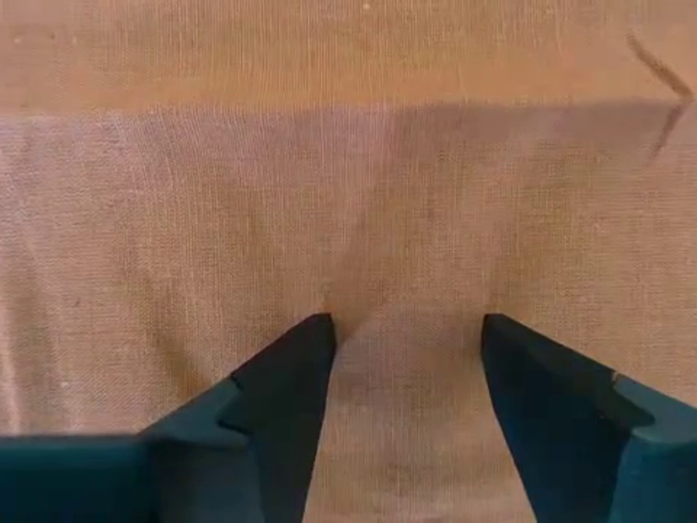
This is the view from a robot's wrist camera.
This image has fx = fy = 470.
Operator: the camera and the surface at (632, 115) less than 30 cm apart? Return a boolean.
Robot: true
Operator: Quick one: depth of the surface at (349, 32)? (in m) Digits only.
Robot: 0.107
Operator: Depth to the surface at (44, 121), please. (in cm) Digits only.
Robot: 11.0
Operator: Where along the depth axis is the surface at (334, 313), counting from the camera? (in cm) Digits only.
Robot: 11.3
